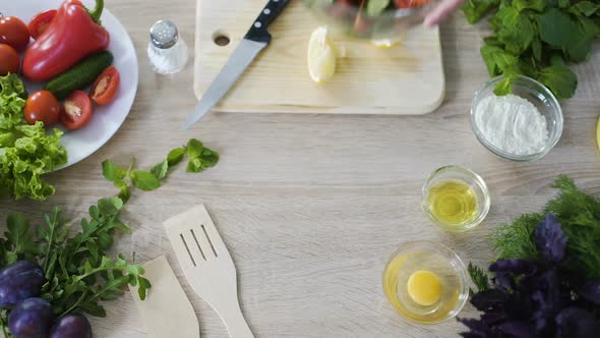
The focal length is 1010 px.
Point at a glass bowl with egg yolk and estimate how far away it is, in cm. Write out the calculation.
Position in the image: (426, 282)
Edge pixels: (390, 259), (464, 305)
Apparent span = √((464 − 390)² + (305 − 259)²) = 87 px
True span ≈ 10.1 cm
Depth = focal length × true span ÷ apparent span = 1010 × 10.1 ÷ 87 = 117.3 cm
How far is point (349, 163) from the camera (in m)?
1.207
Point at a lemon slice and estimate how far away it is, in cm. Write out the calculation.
Position in the image: (321, 56)
Edge pixels: (321, 26), (322, 81)
Apparent span = √((322 − 321)² + (81 − 26)²) = 55 px
True span ≈ 6.6 cm
Depth = focal length × true span ÷ apparent span = 1010 × 6.6 ÷ 55 = 121.2 cm
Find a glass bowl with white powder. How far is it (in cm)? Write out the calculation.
Position in the image: (517, 119)
Edge pixels: (471, 109), (561, 129)
Apparent span = √((561 − 471)² + (129 − 109)²) = 92 px
True span ≈ 11.2 cm
Depth = focal length × true span ÷ apparent span = 1010 × 11.2 ÷ 92 = 123.0 cm
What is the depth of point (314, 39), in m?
1.219
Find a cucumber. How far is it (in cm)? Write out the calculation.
Position in the image: (79, 74)
Edge pixels: (50, 92), (112, 55)
Apparent span = √((112 − 50)² + (92 − 55)²) = 72 px
True span ≈ 8.5 cm
Depth = focal length × true span ÷ apparent span = 1010 × 8.5 ÷ 72 = 119.2 cm
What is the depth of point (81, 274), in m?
1.112
